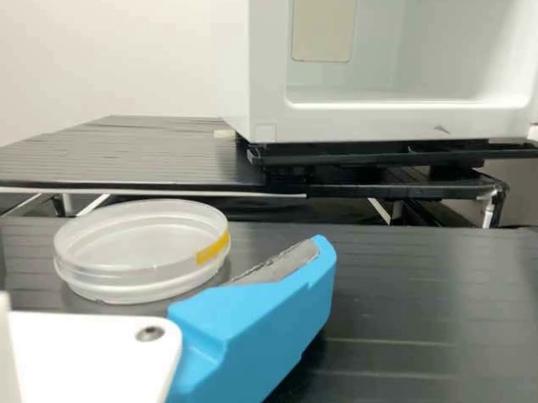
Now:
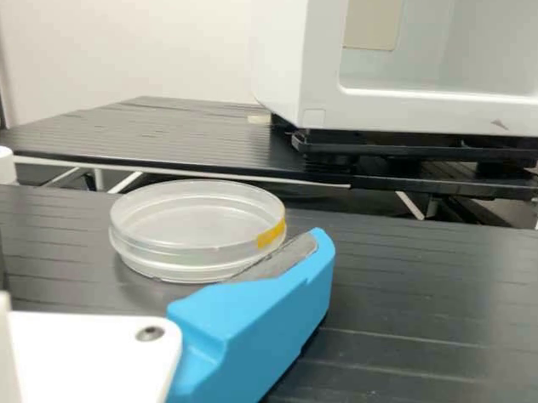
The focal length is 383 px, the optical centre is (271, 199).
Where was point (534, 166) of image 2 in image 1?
[481, 165]
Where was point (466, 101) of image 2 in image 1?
[410, 109]
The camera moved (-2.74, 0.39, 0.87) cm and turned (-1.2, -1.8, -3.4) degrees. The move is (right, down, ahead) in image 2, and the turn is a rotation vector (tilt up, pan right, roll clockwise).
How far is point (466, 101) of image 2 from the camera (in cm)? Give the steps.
Same point in image 1: (410, 109)
Lens distortion: small
With the camera's turn undone = (410, 109) rotated by (1.2, 1.8, 3.4) degrees = (430, 108)
Disparity in x = 430 - 466 = -36 px
Pixels from centre = 430 - 271 = 159 px
Depth = (focal length × move right - pixels from centre × move ahead) / disparity = (383 × (-2.74) - 159 × 0.87) / (-36) = (-1049.42 - 138.33) / (-36) = -1187.75 / (-36) = 33.0 cm
